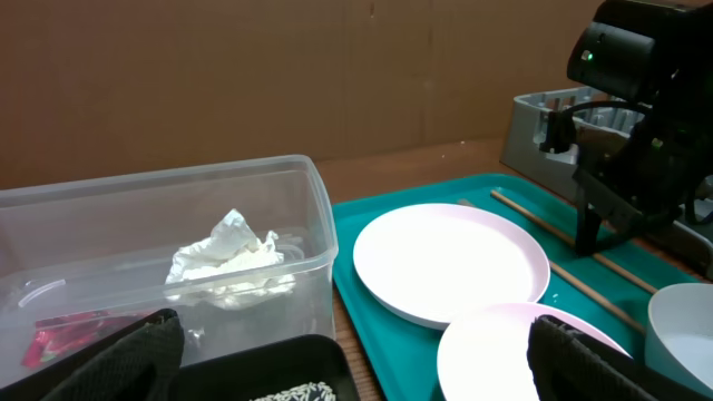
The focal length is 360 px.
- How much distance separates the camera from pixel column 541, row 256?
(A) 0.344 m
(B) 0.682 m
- A
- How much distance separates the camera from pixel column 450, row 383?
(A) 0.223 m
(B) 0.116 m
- A
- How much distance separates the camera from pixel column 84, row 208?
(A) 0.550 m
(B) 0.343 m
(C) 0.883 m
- B
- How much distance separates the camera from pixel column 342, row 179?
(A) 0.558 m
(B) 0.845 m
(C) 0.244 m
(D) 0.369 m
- A
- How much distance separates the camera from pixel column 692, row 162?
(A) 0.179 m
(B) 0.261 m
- B
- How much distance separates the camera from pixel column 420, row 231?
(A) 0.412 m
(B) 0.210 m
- A
